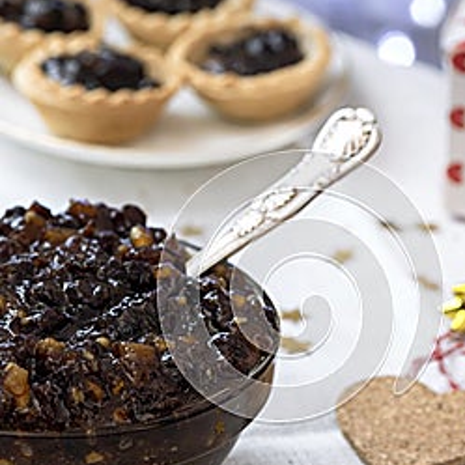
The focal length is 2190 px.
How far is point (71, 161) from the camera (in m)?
0.932
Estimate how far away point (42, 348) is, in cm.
65.9
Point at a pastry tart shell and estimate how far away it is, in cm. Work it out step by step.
Position in the image: (98, 101)
Endpoints: (15, 86), (163, 105)
Apparent span = √((163 − 15)² + (105 − 86)²) = 149 px
Real span ≈ 6.3 cm
Depth = focal length × real span / apparent span = 2190 × 6.3 / 149 = 92.6 cm
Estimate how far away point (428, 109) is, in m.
0.986
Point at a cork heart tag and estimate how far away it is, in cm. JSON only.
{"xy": [422, 430], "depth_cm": 75.4}
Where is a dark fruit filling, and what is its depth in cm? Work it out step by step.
Position in the image: (99, 70)
Endpoints: (42, 64), (157, 83)
Apparent span = √((157 − 42)² + (83 − 64)²) = 117 px
Real span ≈ 5.1 cm
Depth = focal length × real span / apparent span = 2190 × 5.1 / 117 = 95.5 cm
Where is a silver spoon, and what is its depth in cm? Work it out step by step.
Position in the image: (295, 185)
Endpoints: (189, 275), (374, 118)
Apparent span = √((374 − 189)² + (275 − 118)²) = 243 px
Real span ≈ 8.0 cm
Depth = focal length × real span / apparent span = 2190 × 8.0 / 243 = 72.1 cm
